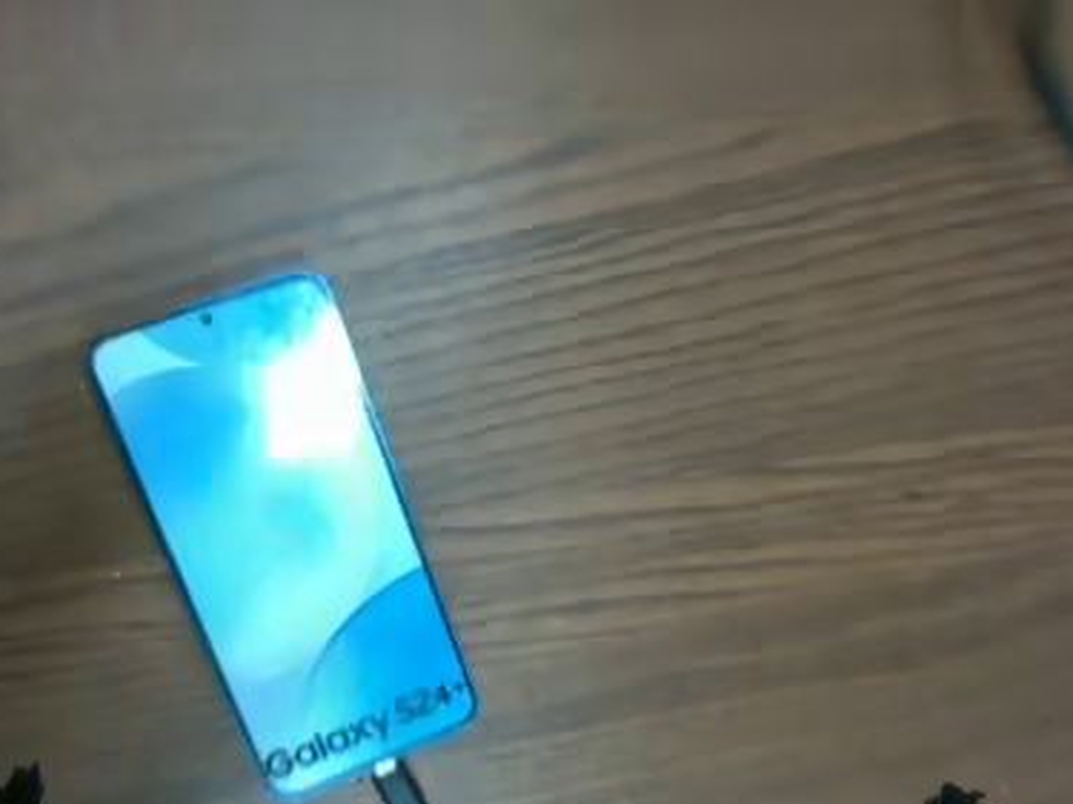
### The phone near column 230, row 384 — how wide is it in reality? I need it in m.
0.073m

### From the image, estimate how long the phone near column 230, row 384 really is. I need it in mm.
156mm

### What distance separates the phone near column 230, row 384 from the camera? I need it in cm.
28.1cm

